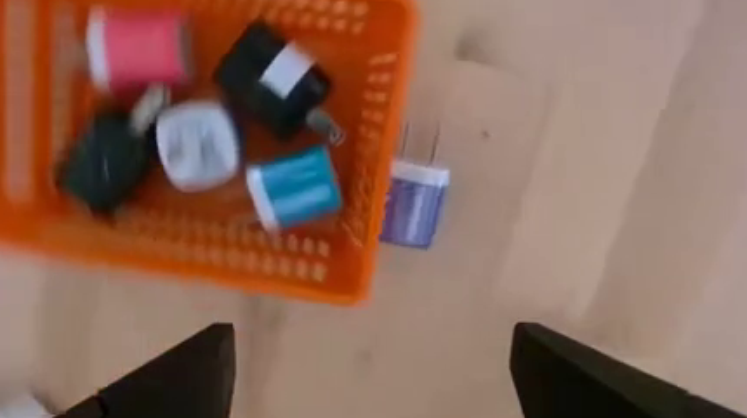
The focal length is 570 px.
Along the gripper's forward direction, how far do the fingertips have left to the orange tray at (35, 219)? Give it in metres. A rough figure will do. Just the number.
0.12
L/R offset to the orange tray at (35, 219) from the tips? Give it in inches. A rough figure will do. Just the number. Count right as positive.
-5
